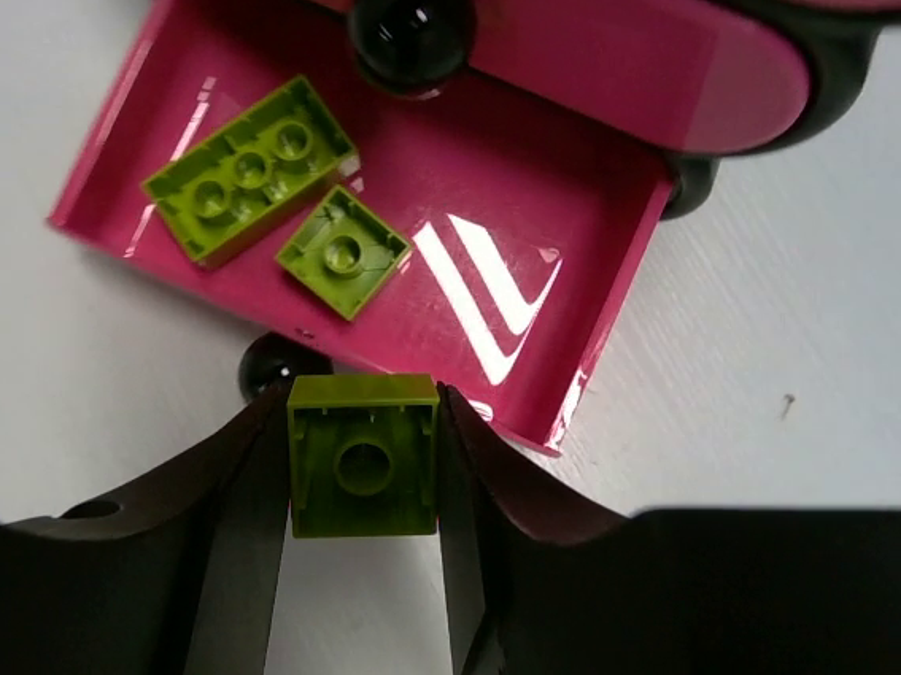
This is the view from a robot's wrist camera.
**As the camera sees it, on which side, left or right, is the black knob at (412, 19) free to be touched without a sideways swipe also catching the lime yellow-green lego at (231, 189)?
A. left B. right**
B

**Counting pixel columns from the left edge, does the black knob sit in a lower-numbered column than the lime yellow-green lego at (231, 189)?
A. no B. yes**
A

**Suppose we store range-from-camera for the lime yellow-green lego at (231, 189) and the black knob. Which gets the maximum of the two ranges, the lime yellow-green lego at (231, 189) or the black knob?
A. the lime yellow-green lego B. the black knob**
A

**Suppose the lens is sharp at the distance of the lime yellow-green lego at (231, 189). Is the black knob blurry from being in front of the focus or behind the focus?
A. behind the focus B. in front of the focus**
B

